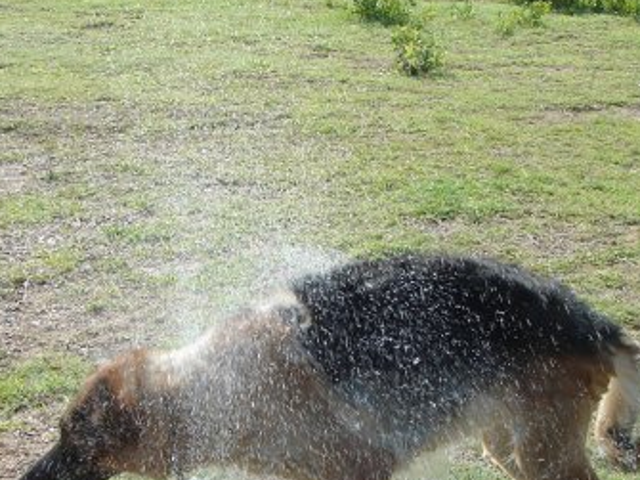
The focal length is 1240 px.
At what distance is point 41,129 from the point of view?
9.04 m

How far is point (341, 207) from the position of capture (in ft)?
24.4

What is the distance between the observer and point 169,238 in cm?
699

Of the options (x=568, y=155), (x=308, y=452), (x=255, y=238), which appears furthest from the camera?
(x=568, y=155)

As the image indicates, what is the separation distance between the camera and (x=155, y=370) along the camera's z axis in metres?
4.04

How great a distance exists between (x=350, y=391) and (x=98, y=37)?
29.0 feet

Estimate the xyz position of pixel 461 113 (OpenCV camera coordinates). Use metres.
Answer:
(1.10, -0.98, 9.64)

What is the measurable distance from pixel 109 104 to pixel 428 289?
615 centimetres

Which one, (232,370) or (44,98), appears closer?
(232,370)

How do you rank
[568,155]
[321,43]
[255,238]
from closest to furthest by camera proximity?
[255,238]
[568,155]
[321,43]

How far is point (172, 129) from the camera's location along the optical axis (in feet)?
29.6

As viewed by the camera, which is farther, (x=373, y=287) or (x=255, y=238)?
(x=255, y=238)

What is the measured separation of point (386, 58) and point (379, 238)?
15.5 ft

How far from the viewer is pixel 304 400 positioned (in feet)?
12.7

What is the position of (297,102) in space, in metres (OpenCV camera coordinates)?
(-0.17, -1.06, 9.68)

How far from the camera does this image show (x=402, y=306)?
3.91 metres

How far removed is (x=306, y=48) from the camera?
11643 millimetres

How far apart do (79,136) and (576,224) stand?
3.63 metres

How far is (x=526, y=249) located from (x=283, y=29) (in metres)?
6.19

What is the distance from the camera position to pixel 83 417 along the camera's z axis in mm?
3930

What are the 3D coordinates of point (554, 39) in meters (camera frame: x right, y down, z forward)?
(2.38, -2.02, 12.56)

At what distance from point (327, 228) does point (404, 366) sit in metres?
3.23

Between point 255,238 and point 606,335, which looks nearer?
point 606,335
